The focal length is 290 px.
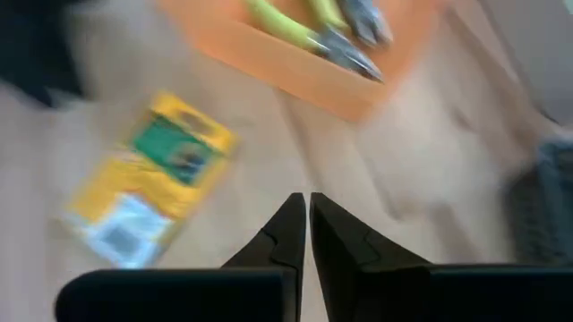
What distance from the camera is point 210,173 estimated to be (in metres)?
0.213

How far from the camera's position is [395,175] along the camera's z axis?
0.211m

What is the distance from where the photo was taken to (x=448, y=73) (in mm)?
234

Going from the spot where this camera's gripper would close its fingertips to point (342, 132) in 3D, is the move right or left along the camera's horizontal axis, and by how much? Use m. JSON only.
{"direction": "right", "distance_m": 0.033}

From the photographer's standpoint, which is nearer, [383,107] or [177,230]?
[177,230]

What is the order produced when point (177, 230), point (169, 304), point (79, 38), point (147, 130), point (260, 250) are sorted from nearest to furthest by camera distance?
point (169, 304) < point (260, 250) < point (177, 230) < point (147, 130) < point (79, 38)

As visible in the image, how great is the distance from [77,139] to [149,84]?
6.9cm

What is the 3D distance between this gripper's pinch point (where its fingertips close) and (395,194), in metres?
0.119

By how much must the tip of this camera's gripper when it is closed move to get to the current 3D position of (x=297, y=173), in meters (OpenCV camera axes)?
(-0.002, -0.009, 0.103)

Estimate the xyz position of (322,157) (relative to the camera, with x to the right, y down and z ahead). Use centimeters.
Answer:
(2.8, -0.2, 21.6)

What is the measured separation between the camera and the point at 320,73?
190mm

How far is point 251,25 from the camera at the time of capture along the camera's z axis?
247mm

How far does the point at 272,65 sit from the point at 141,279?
0.644 feet

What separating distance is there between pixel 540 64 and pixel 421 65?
0.081 m

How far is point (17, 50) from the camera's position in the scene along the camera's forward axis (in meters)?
0.183

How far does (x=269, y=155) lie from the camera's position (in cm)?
21.7

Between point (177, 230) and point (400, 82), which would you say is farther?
point (400, 82)

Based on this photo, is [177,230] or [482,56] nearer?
[177,230]

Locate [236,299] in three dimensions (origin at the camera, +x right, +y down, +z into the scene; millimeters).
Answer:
(-6, 16, 35)

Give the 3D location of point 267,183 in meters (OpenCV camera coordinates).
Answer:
(-0.013, 0.017, 0.211)

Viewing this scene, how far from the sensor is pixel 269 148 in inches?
8.60

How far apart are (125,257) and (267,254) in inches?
6.81

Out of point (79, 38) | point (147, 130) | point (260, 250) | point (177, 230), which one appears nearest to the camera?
point (260, 250)

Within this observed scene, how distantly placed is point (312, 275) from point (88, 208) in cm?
16.3

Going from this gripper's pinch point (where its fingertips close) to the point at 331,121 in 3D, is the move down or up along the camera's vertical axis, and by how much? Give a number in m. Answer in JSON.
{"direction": "up", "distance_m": 0.049}

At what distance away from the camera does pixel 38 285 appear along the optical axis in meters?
0.193

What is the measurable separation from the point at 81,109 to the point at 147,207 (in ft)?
0.331
